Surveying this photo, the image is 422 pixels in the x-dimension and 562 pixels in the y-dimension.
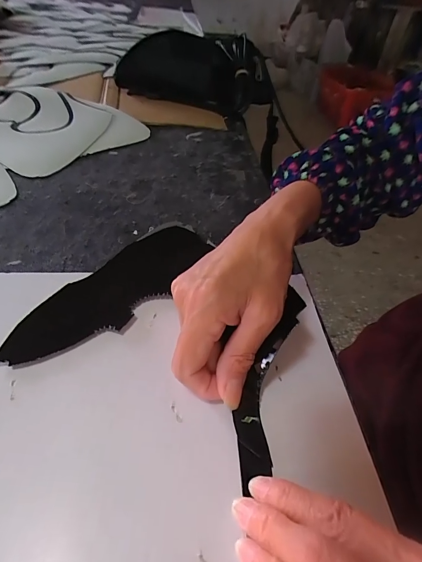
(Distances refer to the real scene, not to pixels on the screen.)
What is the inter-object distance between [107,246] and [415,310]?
0.346 m

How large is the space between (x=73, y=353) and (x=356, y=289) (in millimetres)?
1342

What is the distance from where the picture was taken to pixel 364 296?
4.469ft

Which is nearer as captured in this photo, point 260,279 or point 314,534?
point 314,534

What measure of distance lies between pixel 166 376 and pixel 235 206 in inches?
8.61

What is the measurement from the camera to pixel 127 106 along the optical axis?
54.2 centimetres

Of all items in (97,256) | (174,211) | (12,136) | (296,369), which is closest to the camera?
(296,369)

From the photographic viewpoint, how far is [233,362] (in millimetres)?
199

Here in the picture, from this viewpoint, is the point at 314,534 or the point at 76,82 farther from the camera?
the point at 76,82

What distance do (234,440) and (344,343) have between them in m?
1.116

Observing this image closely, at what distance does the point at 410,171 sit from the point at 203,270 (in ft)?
0.764

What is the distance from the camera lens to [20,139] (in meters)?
0.433

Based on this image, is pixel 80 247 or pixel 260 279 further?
pixel 80 247

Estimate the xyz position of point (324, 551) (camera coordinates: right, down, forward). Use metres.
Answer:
(0.044, 0.105, 0.129)

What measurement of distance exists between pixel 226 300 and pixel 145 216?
194mm

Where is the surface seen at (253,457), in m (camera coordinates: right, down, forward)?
(0.024, 0.101, 0.189)

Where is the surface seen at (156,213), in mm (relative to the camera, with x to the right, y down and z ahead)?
(-57, -70, 347)

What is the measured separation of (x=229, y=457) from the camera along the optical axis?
0.628 feet

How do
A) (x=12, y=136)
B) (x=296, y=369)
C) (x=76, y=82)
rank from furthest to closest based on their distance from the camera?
(x=76, y=82) → (x=12, y=136) → (x=296, y=369)

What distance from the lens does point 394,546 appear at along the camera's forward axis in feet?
0.429

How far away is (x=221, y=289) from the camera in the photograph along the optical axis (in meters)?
0.188

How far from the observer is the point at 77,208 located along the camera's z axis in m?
0.342

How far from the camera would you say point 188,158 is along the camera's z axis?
43.7 centimetres
